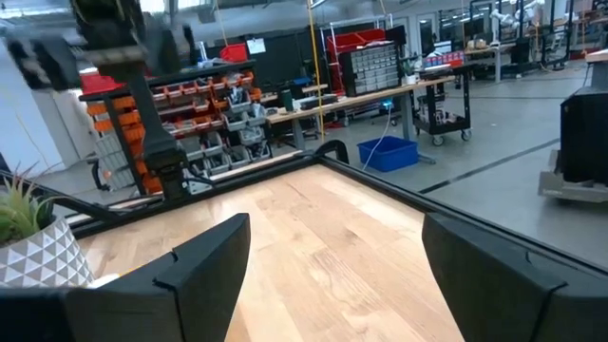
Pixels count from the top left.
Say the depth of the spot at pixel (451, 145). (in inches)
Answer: approximately 125.4 in
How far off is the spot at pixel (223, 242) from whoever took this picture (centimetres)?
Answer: approximately 8.1 cm
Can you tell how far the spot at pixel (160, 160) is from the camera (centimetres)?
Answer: approximately 66.6 cm
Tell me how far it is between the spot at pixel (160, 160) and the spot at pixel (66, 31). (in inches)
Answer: approximately 14.6 in
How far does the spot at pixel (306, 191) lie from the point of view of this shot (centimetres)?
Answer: approximately 64.8 cm
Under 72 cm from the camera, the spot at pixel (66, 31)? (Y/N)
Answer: Y
